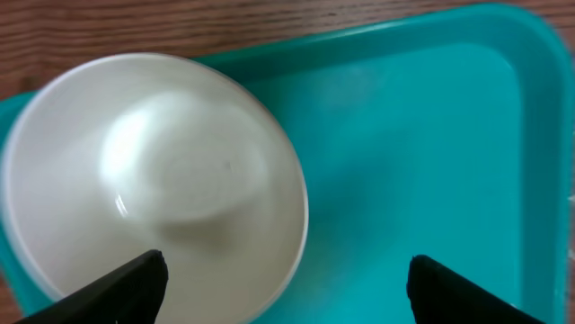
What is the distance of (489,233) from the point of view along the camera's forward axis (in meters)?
0.168

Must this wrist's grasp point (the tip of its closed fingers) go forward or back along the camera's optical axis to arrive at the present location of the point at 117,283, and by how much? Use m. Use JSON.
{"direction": "back", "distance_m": 0.026}

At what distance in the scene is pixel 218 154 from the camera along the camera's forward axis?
0.479 ft

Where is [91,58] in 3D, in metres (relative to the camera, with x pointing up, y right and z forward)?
(0.053, -0.100, 0.147)

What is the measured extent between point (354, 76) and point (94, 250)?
0.490ft

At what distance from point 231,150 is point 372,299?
0.125 meters

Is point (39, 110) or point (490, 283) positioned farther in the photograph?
point (490, 283)

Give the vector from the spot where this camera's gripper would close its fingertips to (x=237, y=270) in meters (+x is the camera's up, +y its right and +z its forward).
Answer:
(-0.020, -0.024, 0.049)

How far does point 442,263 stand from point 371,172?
0.073 meters

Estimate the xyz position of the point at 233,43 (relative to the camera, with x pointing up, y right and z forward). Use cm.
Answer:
(6.0, -2.7, 14.6)

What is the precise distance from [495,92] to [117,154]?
191mm

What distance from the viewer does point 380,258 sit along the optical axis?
0.172 metres

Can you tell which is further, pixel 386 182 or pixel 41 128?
pixel 386 182

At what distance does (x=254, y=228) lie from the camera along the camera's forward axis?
14.7cm

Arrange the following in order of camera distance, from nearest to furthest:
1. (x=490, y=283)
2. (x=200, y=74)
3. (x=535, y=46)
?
1. (x=200, y=74)
2. (x=535, y=46)
3. (x=490, y=283)

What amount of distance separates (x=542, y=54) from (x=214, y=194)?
17.1 centimetres

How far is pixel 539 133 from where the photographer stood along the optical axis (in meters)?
0.148

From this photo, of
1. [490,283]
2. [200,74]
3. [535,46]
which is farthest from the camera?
[490,283]

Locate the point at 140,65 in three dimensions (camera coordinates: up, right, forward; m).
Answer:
(0.034, -0.051, 0.100)

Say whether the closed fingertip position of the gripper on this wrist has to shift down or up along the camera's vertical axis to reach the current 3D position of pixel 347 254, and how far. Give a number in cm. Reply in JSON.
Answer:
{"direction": "down", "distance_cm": 2.0}

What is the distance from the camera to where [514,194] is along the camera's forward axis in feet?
0.533

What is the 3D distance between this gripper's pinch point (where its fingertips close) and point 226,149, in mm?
70

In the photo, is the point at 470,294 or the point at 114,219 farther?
the point at 114,219

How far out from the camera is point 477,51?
143 mm

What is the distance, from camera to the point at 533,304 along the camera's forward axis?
17.5cm

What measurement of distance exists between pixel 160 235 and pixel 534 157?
0.662ft

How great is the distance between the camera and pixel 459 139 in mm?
155
